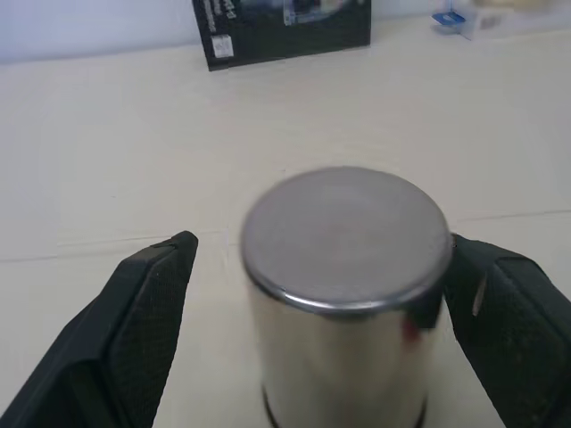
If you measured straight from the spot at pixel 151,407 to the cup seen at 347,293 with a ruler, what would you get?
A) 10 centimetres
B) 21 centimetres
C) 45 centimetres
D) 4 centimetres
D
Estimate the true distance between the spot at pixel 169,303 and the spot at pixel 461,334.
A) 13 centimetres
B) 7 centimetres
B
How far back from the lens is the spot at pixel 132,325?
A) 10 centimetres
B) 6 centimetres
B
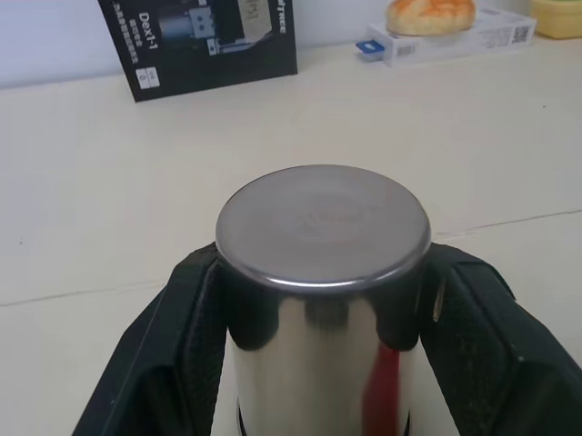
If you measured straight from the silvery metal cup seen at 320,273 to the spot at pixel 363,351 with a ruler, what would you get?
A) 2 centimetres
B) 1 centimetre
A
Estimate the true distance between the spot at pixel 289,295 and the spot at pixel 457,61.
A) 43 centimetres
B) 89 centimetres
A
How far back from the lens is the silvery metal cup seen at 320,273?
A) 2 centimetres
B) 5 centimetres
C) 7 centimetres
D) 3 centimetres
C
